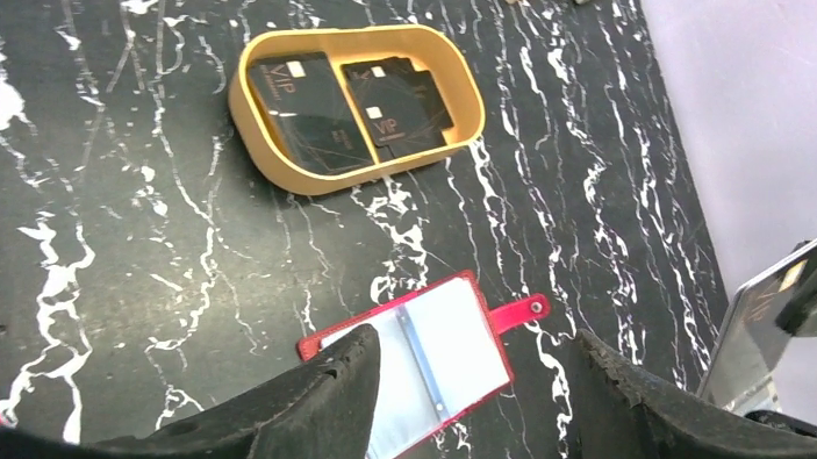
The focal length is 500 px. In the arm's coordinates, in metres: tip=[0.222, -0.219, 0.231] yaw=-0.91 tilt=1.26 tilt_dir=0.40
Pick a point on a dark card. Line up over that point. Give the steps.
Dark card: at (309, 116)
Going straight down, the gripper lands at: (258, 384)
Error right in the image: about 0.005 m
Error up in the image: about 0.179 m
Image right, in the arm's axes = (cos(yaw), sin(yaw)) = (cos(-0.91), sin(-0.91)) = (0.614, -0.790)
Image up, in the arm's axes = (-sin(yaw), cos(yaw)) = (0.790, 0.614)
Move = error right * image right + error up * image up = 0.005 * (0.614, -0.790) + 0.179 * (0.790, 0.614) = (0.144, 0.106) m
Goal = tip + move = (0.222, -0.219) + (0.144, 0.106) = (0.366, -0.113) m
Distance to move = sqrt(0.144^2 + 0.106^2) = 0.179 m
Lined up to begin with (within 0.02 m)? 0.179 >= 0.02, so no
